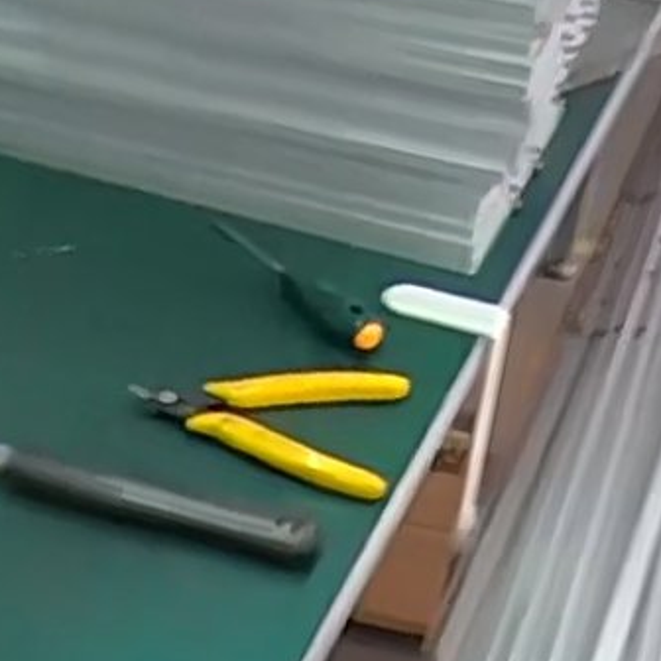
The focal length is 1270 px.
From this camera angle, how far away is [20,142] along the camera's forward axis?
75.4 centimetres

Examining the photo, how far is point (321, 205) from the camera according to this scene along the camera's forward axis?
0.696 meters

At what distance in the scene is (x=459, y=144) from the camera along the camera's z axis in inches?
25.58

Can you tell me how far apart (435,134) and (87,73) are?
20.0 cm

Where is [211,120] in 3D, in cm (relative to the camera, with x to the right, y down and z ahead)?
(-6.5, -11.2, 69.7)

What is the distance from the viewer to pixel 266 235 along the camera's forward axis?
2.363 ft

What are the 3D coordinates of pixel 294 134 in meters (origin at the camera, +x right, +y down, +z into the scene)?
(-0.020, -0.101, 0.679)

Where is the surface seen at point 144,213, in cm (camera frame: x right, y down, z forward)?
(-10.0, -6.2, 68.7)

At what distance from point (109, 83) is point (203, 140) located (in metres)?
0.062

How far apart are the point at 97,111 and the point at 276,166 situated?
0.111 m

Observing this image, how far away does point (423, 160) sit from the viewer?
0.657 metres

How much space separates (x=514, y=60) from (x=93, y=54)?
23.1 cm

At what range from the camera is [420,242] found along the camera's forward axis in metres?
0.692

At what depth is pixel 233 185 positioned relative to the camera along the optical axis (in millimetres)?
713

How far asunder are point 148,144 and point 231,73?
7.1 cm

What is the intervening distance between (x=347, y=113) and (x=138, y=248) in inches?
4.98

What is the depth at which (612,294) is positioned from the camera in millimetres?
953

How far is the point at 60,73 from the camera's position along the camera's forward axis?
28.27 inches
